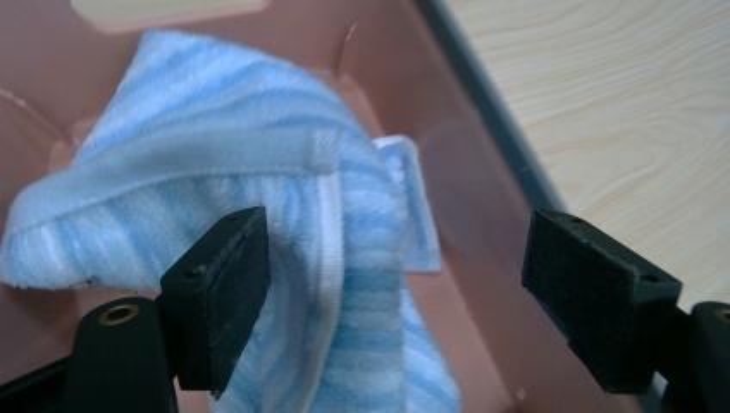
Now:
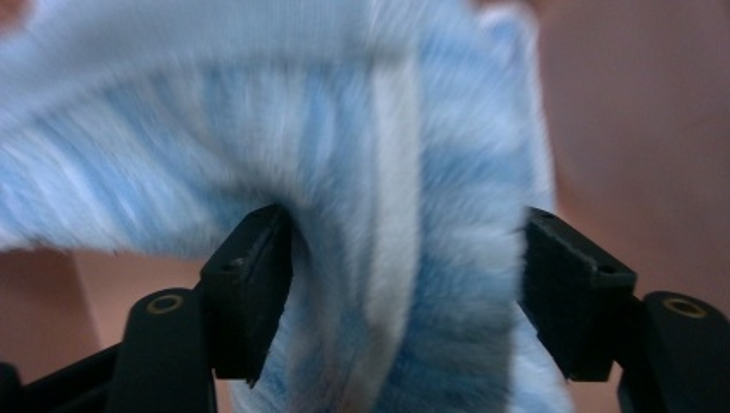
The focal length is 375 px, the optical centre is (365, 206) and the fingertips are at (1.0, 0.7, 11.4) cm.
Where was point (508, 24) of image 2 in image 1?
[398, 144]
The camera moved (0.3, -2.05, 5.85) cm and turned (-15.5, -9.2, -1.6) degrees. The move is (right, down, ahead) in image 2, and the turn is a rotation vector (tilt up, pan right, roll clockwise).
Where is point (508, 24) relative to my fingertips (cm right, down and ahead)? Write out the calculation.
Same point in image 1: (398, 144)
Lens distortion: small
With the camera's turn undone = (398, 144) rotated by (15.5, 9.2, 1.6) degrees = (470, 30)
Parallax in x = 470 - 508 = -38 px
Pixels from centre = 470 - 365 = 105 px
Depth = (focal length * move right - pixels from centre * move ahead) / parallax = (375 * 0.3 - 105 * 5.85) / (-38) = (112.5 - 614.25) / (-38) = -501.75 / (-38) = 13.2 cm
Right of the camera = (x - centre x) * depth / focal length = (508 - 365) * 13.2 / 375 = 5.0 cm
Down from the camera = (y - centre y) * depth / focal length = (24 - 206) * 13.2 / 375 = -6.4 cm
Offset = (right, down, depth) - fingertips = (5.0, -6.4, 13.2) - (1.0, 0.7, 11.4) = (4.0, -7.1, 1.8) cm
Between the fingers? no
